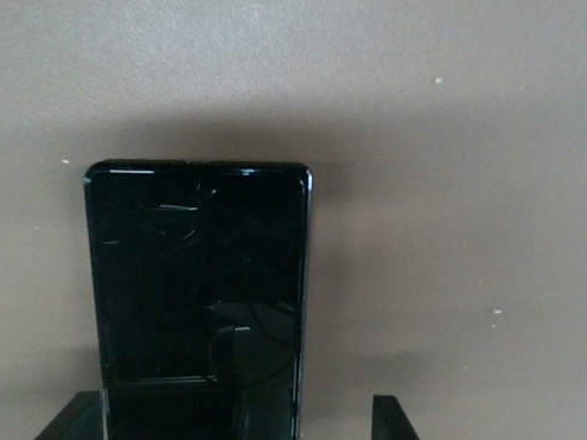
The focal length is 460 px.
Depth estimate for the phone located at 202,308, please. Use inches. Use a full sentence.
The distance from the camera to the phone located at 202,308 is 5.8 in.

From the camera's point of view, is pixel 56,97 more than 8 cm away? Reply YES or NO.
YES

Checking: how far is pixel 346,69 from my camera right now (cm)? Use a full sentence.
The distance from the camera to pixel 346,69 is 14.5 cm.

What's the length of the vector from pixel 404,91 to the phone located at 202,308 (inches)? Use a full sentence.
The vector from pixel 404,91 to the phone located at 202,308 has a length of 3.7 in.

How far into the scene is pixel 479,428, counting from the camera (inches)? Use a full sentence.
Pixel 479,428 lies at roughly 7.3 in from the camera.

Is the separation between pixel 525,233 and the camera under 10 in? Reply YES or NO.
YES

